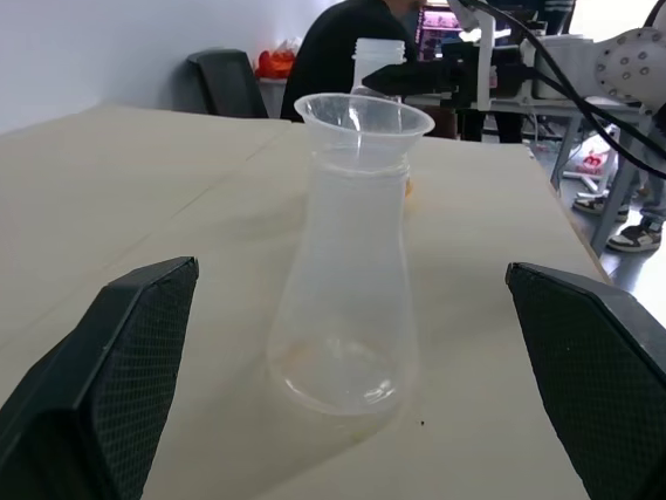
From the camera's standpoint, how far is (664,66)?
0.351 m

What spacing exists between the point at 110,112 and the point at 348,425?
2.588 ft

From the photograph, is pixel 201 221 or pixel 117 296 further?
pixel 201 221

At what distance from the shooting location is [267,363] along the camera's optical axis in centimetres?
27.4

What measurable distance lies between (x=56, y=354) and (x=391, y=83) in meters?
0.397

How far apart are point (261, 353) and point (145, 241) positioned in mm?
194

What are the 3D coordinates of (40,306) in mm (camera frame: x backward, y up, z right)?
(-320, -40, -208)

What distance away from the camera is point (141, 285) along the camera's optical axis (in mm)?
74

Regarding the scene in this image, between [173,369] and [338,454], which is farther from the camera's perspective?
[338,454]

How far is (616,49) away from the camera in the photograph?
1.186 ft

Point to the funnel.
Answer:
(362, 117)

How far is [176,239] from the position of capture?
421 millimetres

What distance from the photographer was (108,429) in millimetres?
60

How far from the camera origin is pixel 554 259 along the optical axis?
43.8 cm

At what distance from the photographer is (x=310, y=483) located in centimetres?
21.5

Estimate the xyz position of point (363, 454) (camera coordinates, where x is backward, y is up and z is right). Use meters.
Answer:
(-0.230, -0.102, 0.015)

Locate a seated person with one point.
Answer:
(357, 24)

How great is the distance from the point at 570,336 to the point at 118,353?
0.071 m
